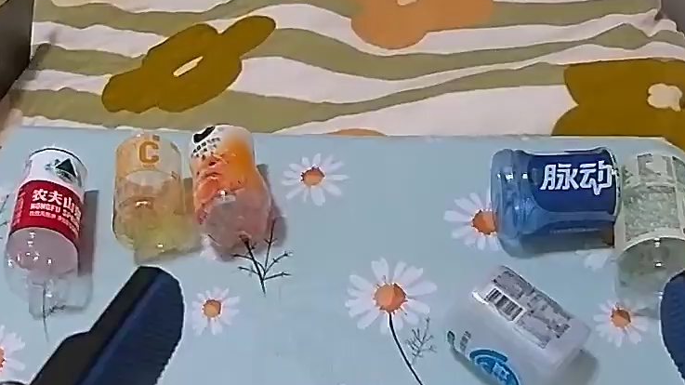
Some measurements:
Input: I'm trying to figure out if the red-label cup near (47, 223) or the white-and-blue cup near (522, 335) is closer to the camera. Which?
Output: the white-and-blue cup
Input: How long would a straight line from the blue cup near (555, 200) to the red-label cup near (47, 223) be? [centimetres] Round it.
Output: ~38 centimetres
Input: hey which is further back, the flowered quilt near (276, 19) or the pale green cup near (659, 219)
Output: That's the flowered quilt.
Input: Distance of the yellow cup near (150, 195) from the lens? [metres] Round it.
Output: Maybe 0.39 metres.
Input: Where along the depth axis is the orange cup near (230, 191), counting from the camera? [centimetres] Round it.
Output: The depth is 39 centimetres.
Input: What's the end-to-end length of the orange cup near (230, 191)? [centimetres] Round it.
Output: Probably 10 centimetres.
